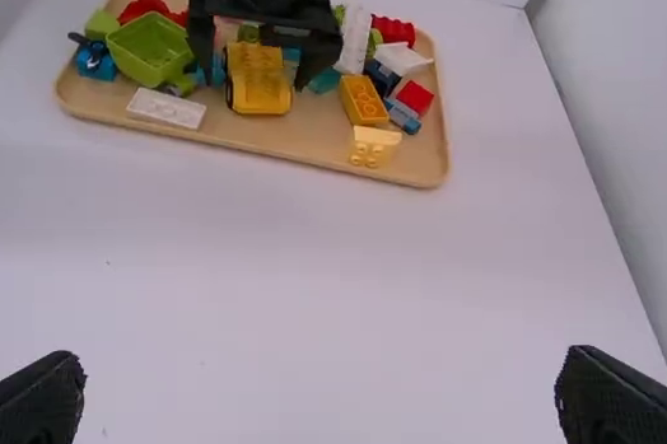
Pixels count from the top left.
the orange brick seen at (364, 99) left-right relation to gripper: right
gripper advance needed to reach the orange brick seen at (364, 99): 43.7cm
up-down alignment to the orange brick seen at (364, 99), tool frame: 6.5cm down
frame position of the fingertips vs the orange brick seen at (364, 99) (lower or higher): lower
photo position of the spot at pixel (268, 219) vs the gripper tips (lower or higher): higher
